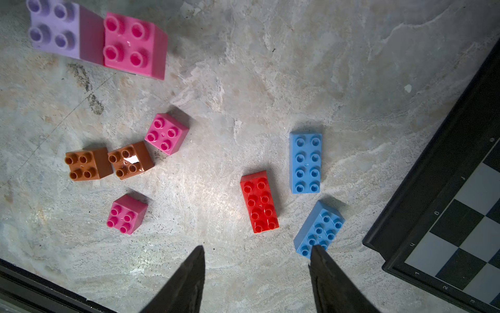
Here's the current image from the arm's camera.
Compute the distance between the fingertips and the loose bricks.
10.7 cm
